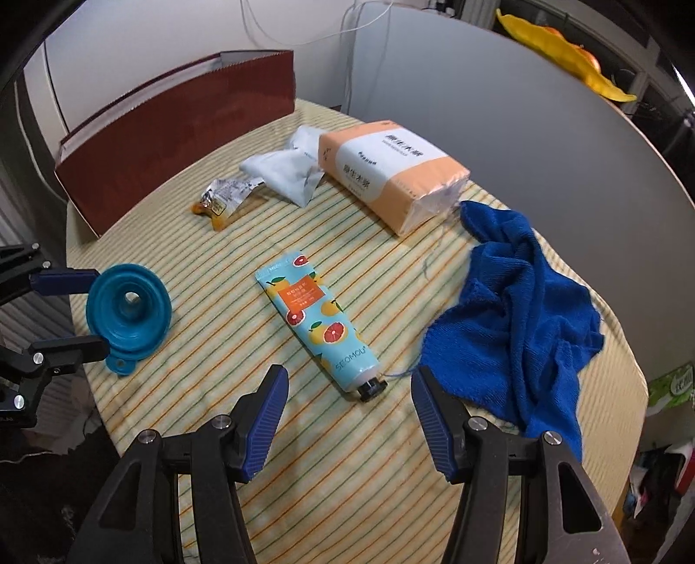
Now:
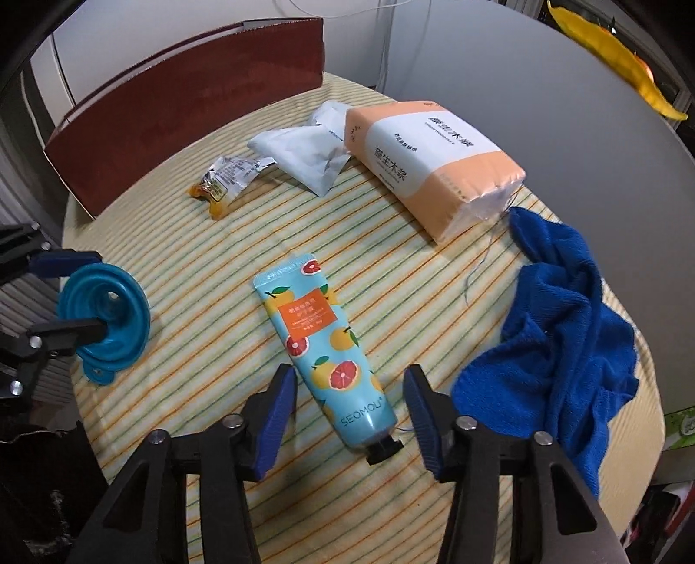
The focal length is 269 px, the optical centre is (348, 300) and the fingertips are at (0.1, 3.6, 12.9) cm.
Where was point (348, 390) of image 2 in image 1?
[339, 343]
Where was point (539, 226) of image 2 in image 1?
[488, 214]
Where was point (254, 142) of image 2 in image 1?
[245, 166]
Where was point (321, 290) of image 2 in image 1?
[310, 276]
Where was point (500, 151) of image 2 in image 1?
[446, 156]
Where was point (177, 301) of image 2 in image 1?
[191, 297]
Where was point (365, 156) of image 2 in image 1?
[336, 172]
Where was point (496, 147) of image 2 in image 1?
[443, 153]
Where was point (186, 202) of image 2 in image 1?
[189, 218]
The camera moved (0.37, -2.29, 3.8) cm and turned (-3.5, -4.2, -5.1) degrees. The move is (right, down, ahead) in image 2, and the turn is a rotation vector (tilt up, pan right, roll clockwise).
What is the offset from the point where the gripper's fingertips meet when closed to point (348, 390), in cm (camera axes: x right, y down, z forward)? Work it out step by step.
Match in image 1: (339, 343)
Lens distortion: small
Corrected for the turn = (339, 343) rotated by (3.5, 4.2, 5.1) degrees = (356, 326)
Disparity in y = 326 − 390 = -64 px
Pixels from centre = 326 − 300 = 26 px
Depth = (focal length × move down − pixels from centre × move ahead) / disparity = (269 × (-2.29) − 26 × 3.8) / (-64) = (-616.01 − 98.8) / (-64) = -714.81 / (-64) = 11.2 cm
Right of the camera ≈ 0.0 cm
Down from the camera ≈ 3.9 cm
From the fingertips = (right, down, depth) − fingertips = (0.0, 3.9, 11.2) − (0.1, 3.6, 12.9) = (-0.1, 0.3, -1.7) cm
Would closing now pinch that exact spot? yes
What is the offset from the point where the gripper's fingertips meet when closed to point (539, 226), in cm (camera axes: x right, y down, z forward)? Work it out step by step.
Match in image 1: (488, 214)
Lens distortion: too large to triangulate
Depth ≈ 15.8 cm
Right of the camera ≈ 14.3 cm
Down from the camera ≈ -5.6 cm
From the fingertips = (right, down, depth) − fingertips = (14.3, -5.6, 15.8) − (0.1, 3.6, 12.9) = (14.2, -9.2, 2.9) cm
Would closing now pinch that exact spot? no
